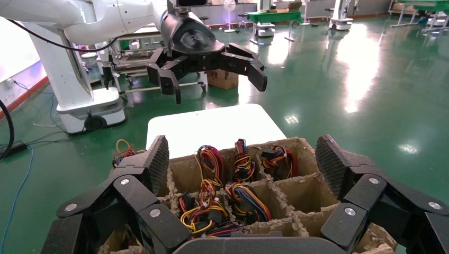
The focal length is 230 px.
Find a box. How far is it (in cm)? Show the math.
Position in the image: (222, 79)
Edge pixels: (207, 75), (238, 83)
Size in the image = sqrt((238 - 207)^2 + (83 - 75)^2) = 32 px
Physical size: about 48.0 cm
Depth = focal length * physical size / size in the image = 230 * 48.0 / 32 = 345.0 cm
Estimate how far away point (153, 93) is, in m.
3.305
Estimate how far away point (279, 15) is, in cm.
515.7
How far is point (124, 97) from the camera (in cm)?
322.1
